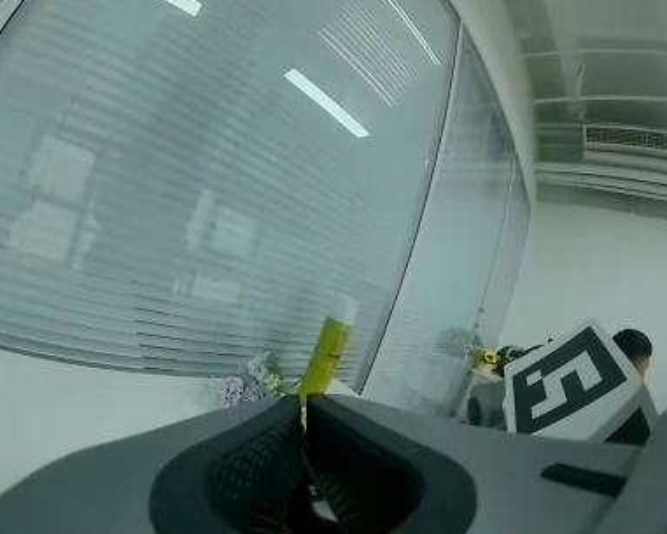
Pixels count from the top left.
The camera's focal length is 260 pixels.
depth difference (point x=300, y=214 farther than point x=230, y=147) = 0.135m
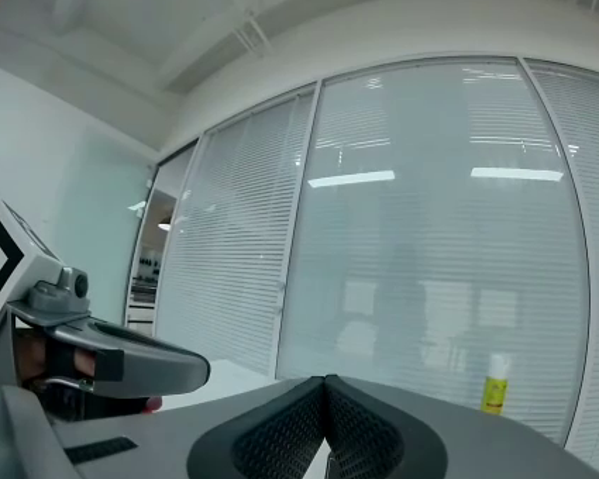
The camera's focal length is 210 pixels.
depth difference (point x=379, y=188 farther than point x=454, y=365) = 0.308m
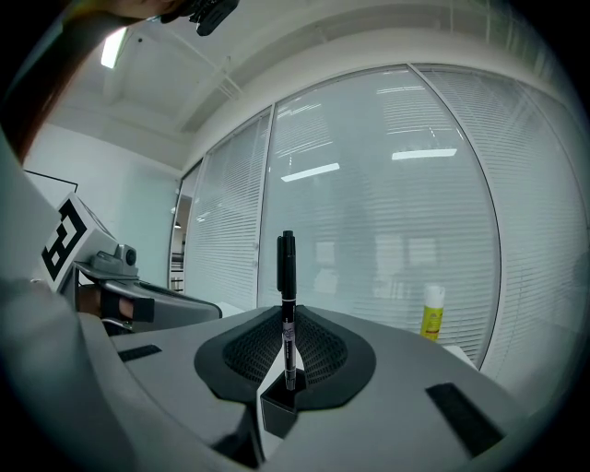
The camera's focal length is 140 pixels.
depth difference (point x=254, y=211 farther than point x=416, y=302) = 0.433m
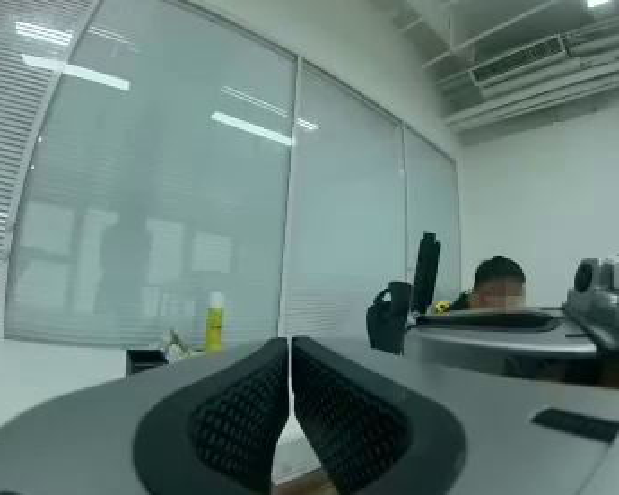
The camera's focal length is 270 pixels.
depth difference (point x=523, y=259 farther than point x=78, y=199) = 1.615m
